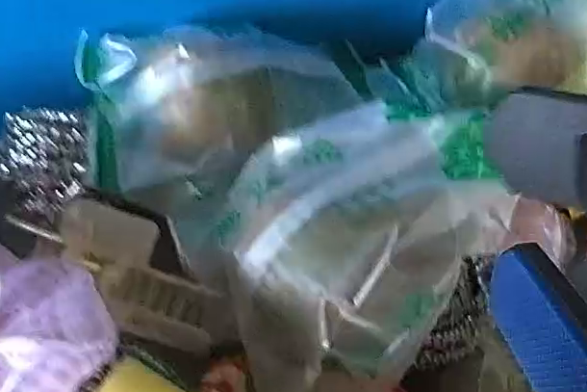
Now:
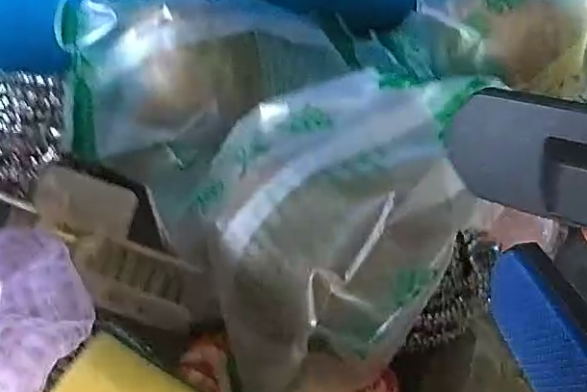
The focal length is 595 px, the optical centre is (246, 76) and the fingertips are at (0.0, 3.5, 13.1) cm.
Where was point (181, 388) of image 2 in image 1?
out of view
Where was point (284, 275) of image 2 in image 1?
[297, 301]
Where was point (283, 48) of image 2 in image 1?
[295, 81]
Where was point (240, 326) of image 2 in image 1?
[257, 349]
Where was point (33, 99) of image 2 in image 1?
[57, 136]
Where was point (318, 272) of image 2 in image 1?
[329, 298]
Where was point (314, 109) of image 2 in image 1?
[325, 142]
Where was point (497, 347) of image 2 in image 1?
[505, 361]
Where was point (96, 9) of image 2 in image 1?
[115, 47]
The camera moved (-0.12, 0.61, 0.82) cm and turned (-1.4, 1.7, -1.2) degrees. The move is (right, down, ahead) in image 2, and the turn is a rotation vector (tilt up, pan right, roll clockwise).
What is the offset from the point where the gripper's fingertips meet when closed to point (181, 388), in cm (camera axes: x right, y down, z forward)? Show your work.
Same point in image 1: out of view, so can't triangulate
Depth by eye: about 11.2 cm
Right of the camera: about -1.4 cm
Down from the camera: about 6.5 cm
From the fingertips = (right, down, depth) - fingertips = (-1.4, 6.5, 11.2) - (0.0, 3.5, 13.1) = (-1.4, 3.0, -1.9) cm
Is that point where the fingertips would close? no
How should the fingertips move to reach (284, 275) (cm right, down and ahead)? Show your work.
Same point in image 1: (297, 301)
Lens distortion: too large to triangulate
Depth by eye: about 12.8 cm
Right of the camera: about 0.8 cm
Down from the camera: about 4.5 cm
From the fingertips = (right, down, depth) - fingertips = (0.8, 4.5, 12.8) - (0.0, 3.5, 13.1) = (0.8, 1.0, -0.3) cm
Is that point where the fingertips would close? yes
